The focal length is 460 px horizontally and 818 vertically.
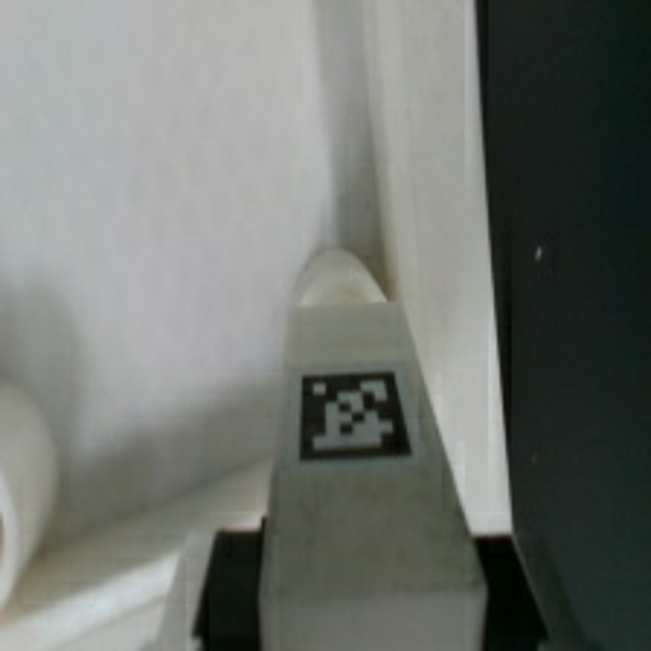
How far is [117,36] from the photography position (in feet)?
0.477

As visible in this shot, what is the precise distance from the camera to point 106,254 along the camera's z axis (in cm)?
15.2

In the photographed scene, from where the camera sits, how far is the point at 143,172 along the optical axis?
150 millimetres

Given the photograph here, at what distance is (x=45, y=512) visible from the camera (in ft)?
0.499

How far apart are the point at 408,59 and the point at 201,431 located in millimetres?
97

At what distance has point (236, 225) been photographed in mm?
154

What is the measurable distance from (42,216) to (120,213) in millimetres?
25

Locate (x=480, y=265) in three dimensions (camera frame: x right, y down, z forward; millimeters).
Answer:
(44, -9, 133)

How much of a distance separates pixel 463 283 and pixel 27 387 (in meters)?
0.144

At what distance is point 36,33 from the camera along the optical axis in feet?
0.472

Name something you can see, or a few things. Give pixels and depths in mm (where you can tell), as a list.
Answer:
- panel (146,233): 152 mm
- leg (356,437)

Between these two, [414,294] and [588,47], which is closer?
[414,294]

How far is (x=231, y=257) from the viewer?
15.5 centimetres

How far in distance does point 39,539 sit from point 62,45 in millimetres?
91

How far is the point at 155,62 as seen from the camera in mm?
147

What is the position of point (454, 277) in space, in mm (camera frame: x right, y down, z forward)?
(36, -7, 133)
